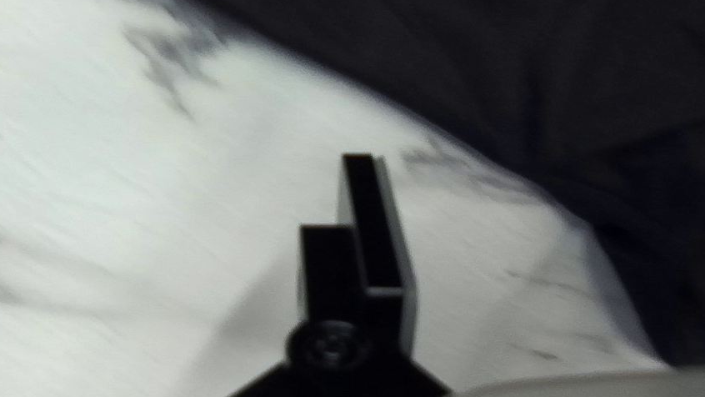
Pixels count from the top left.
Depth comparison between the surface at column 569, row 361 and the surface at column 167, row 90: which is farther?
the surface at column 569, row 361
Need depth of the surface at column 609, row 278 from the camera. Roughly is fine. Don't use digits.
thirty-three centimetres
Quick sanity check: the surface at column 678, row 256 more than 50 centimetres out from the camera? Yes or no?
no
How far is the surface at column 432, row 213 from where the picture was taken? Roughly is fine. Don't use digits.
thirty centimetres
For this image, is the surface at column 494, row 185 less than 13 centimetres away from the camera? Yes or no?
no
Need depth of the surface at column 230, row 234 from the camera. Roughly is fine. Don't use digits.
twenty-nine centimetres
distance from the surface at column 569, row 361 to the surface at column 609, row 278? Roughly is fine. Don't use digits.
four centimetres
